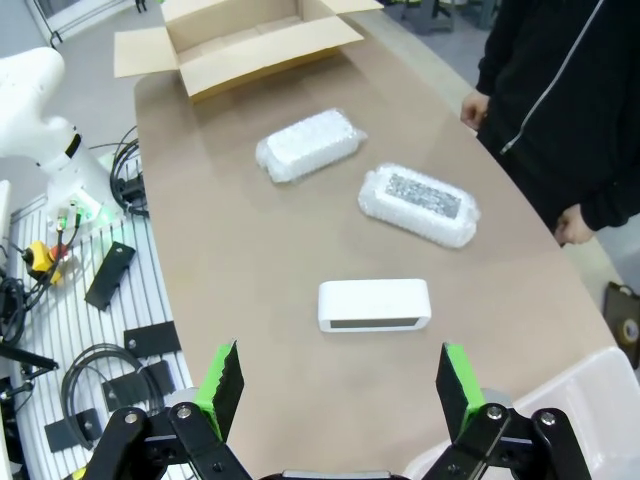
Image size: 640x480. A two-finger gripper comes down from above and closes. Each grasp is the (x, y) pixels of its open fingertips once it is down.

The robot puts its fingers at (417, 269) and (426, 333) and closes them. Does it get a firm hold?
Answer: No

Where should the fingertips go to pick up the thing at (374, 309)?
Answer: [[373, 339], [376, 275]]

